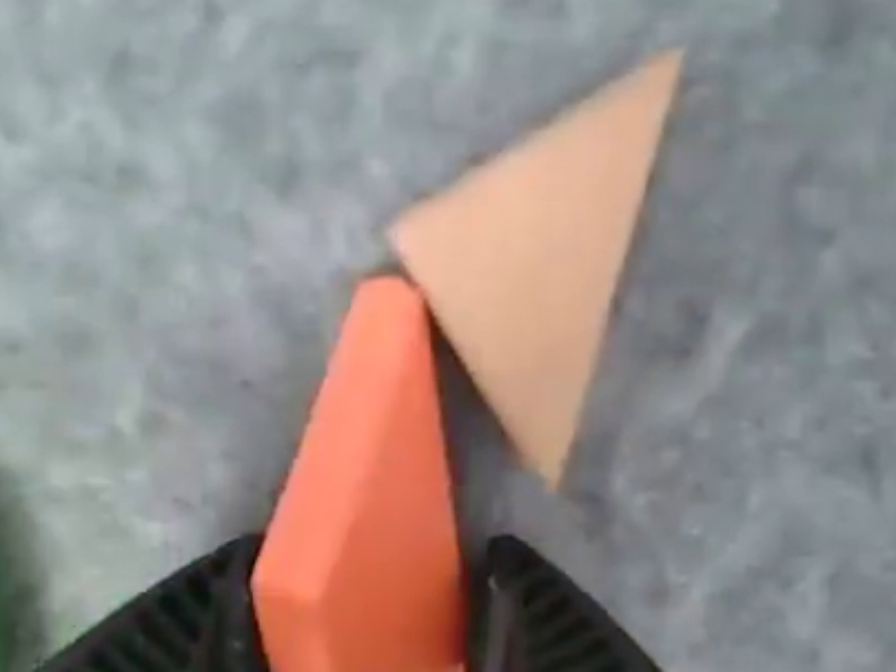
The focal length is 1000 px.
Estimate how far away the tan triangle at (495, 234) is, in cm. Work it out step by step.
Physical span ≈ 2.3 cm
Opposite edges: (409, 210), (622, 271)
Span in pixels = √((622 − 409)² + (271 − 210)²) = 222 px
Distance from the camera = focal length × physical span ÷ span in pixels = 1000 × 2.3 ÷ 222 = 10.4 cm
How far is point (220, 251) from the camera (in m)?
0.109
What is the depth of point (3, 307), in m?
0.110
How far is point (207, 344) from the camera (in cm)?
11.2
